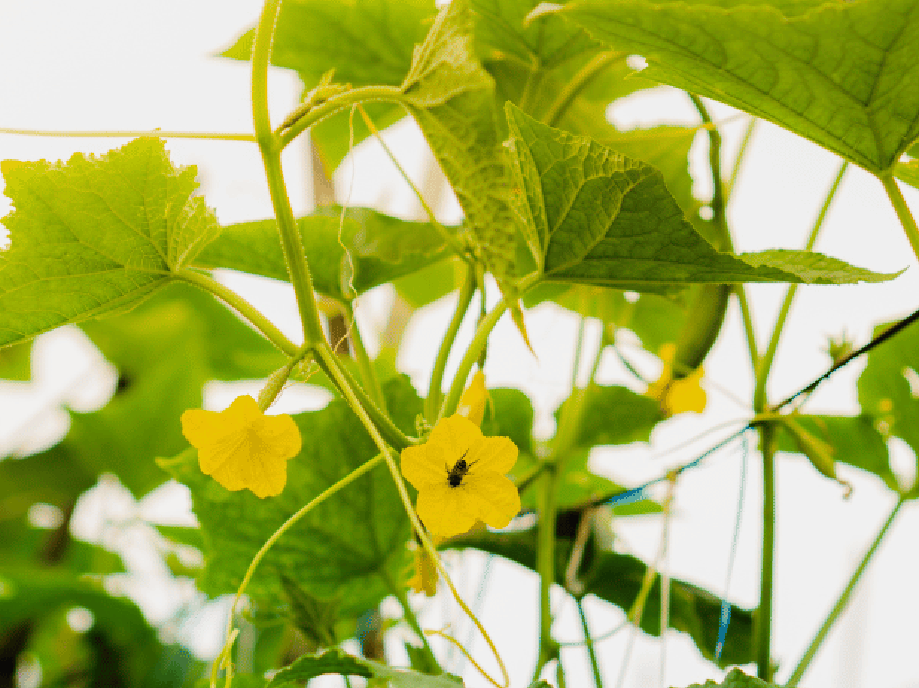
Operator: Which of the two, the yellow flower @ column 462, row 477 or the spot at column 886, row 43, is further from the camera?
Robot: yellow flower @ column 462, row 477
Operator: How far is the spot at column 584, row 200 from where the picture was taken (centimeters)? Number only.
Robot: 47.6
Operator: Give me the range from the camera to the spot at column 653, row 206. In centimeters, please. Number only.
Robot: 47.1
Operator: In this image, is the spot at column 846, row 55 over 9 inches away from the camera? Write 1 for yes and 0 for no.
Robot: 1
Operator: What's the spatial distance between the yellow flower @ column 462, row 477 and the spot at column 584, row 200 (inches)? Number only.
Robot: 4.6
